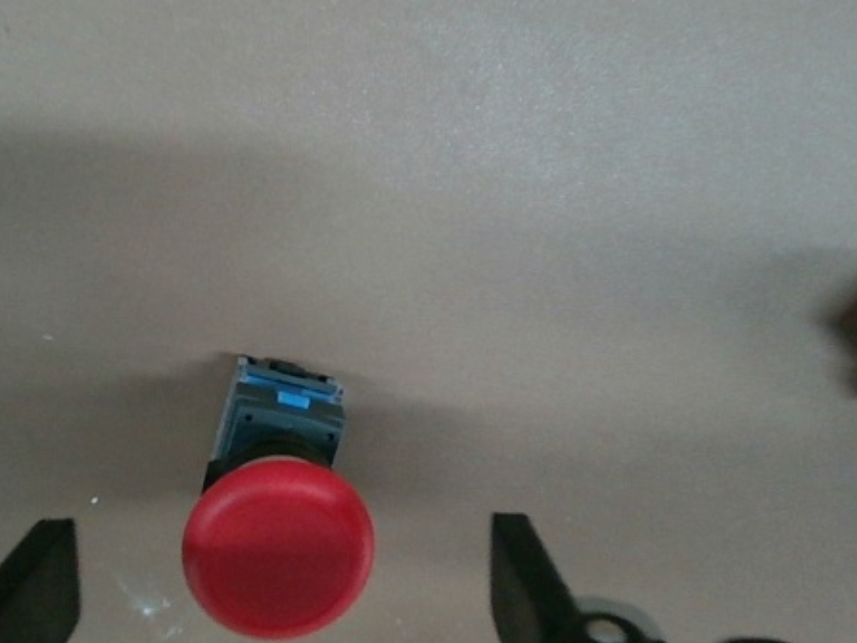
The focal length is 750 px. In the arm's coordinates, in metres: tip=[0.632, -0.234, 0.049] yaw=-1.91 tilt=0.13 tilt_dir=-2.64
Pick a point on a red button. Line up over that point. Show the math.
Red button: pixel (280, 542)
Where the gripper would land: (287, 537)
Error right in the image ≈ -0.001 m
Error up in the image ≈ 0.010 m
Image right, in the arm's axes = (cos(yaw), sin(yaw)) = (cos(-1.91), sin(-1.91)) = (-0.333, -0.943)
Image up, in the arm's axes = (-sin(yaw), cos(yaw)) = (0.943, -0.333)
Move = error right × image right + error up × image up = -0.001 × (-0.333, -0.943) + 0.010 × (0.943, -0.333) = (0.010, -0.002) m
Goal = tip + move = (0.632, -0.234) + (0.010, -0.002) = (0.642, -0.236) m
Distance to move = √(0.010² + (-0.002)²) = 0.010 m
Lined up to begin with (within 0.02 m)? 0.010 < 0.02, so yes
